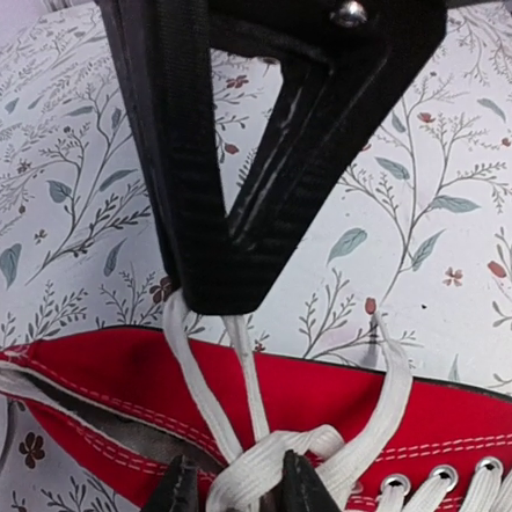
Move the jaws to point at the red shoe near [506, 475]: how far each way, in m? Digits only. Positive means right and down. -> [+0.083, +0.010]
